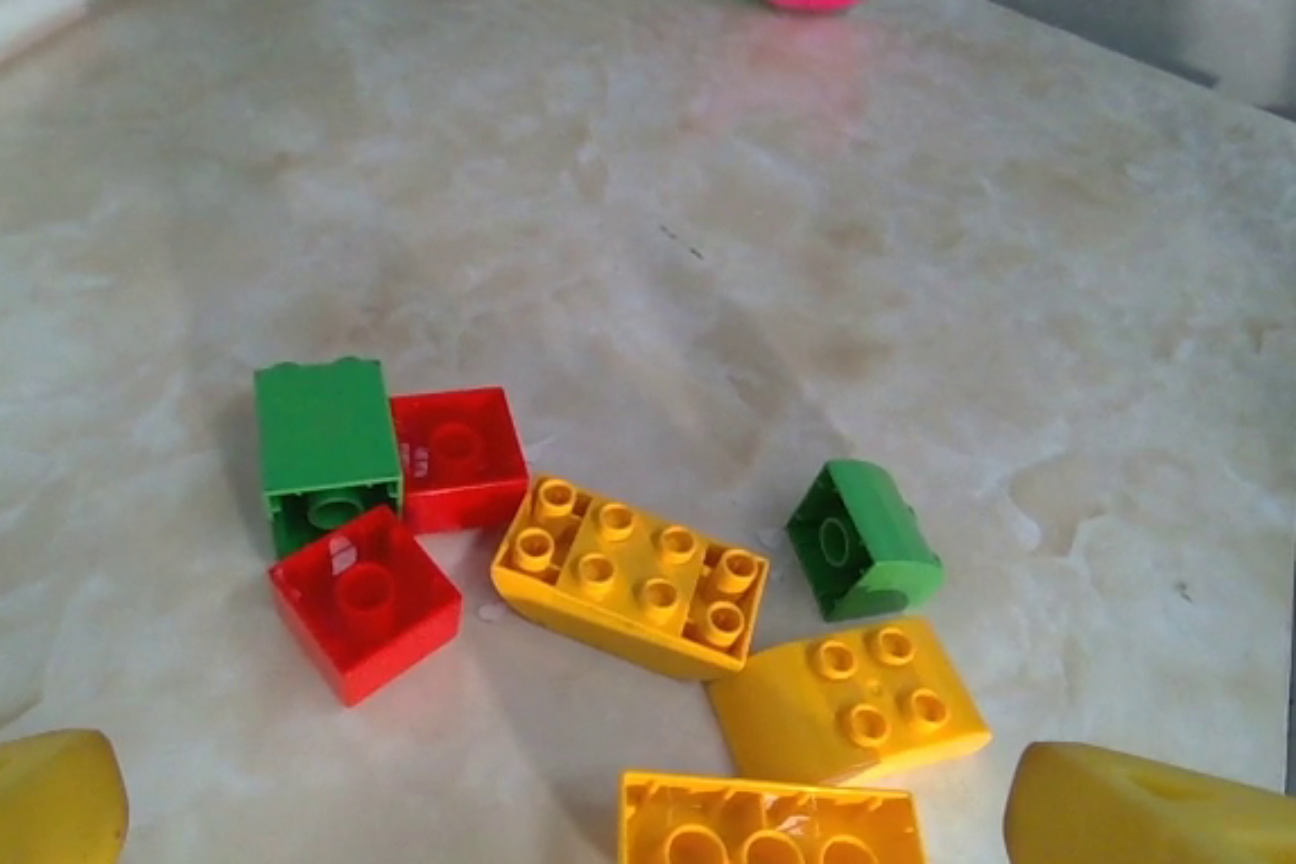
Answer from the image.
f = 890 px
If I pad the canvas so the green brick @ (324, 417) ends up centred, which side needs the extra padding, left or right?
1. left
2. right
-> 1. left
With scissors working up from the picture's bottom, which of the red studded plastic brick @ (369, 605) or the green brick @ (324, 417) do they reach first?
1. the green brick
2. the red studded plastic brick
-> 2. the red studded plastic brick
